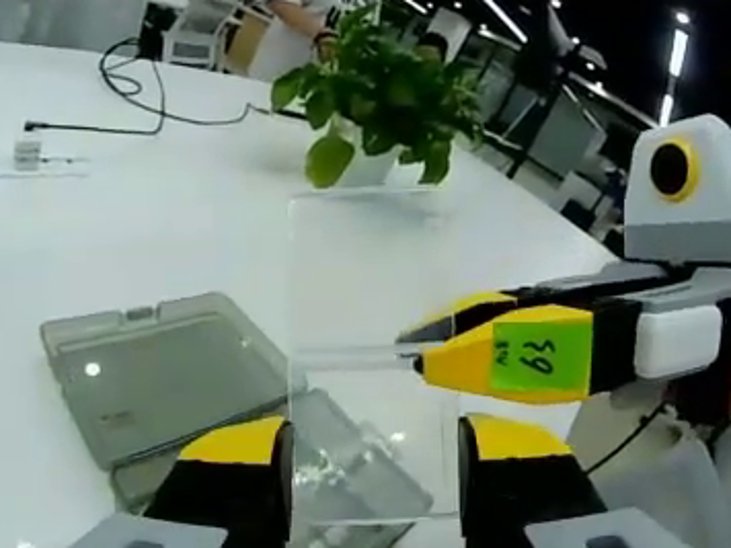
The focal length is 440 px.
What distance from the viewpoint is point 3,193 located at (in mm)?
330

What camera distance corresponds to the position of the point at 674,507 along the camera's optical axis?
0.219 metres

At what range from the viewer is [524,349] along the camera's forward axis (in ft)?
0.373

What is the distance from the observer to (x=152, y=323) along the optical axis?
296 millimetres

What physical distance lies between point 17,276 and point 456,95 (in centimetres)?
64.2

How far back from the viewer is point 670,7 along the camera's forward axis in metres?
2.799

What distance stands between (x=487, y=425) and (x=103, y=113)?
72.2 cm

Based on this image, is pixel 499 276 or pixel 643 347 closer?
pixel 643 347

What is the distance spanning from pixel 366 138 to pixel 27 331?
0.541 metres

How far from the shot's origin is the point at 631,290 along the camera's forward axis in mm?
161

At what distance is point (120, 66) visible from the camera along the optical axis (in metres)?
0.792

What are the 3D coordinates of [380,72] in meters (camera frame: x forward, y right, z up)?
(0.626, 0.024, 0.314)

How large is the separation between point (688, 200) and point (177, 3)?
3.422 meters

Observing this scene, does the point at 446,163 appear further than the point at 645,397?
Yes

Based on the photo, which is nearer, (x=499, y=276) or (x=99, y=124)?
(x=99, y=124)

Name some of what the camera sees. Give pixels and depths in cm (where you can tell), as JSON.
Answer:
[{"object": "smoky hinged plastic box", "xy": [167, 366], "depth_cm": 27.4}, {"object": "clear flat divider", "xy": [362, 255]}]

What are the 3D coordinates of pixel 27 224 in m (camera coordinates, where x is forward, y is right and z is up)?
(0.323, -0.327, 0.038)

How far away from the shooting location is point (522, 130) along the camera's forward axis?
1.972 m
